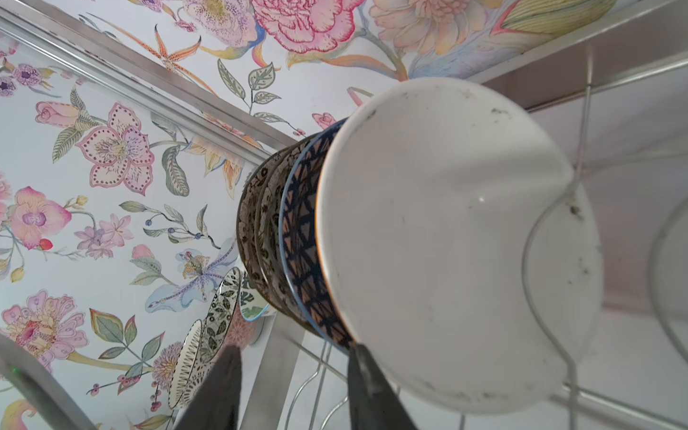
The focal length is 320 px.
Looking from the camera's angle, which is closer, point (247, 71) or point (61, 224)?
point (247, 71)

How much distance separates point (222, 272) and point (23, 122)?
46.7 cm

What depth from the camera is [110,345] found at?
0.577m

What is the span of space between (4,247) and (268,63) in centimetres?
56.1

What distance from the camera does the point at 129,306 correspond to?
594mm

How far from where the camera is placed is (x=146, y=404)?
61.3cm

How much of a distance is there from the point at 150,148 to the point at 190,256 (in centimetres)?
23.4

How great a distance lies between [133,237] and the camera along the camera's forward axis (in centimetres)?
59.6

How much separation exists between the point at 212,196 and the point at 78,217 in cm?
25.8

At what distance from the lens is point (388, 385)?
0.082 m

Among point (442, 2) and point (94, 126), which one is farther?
point (94, 126)

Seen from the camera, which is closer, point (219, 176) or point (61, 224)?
point (61, 224)

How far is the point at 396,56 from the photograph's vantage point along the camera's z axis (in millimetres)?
332

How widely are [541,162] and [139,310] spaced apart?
703 mm

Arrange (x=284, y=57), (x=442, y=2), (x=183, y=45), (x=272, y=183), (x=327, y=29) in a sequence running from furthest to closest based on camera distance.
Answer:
(x=183, y=45) → (x=284, y=57) → (x=327, y=29) → (x=442, y=2) → (x=272, y=183)

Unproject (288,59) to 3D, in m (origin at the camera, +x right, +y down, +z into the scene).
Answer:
(-0.073, -0.187, 0.388)

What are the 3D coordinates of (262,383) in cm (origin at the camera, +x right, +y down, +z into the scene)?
(-6.8, 12.5, 26.2)

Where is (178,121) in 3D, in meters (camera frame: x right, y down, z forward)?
(-0.355, -0.186, 0.621)

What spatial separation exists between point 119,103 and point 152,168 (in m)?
0.141

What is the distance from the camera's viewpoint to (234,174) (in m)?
0.711

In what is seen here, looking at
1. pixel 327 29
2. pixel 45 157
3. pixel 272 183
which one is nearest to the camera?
pixel 272 183

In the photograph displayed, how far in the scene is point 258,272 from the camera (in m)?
0.182

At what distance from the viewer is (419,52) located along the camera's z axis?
1.047 ft
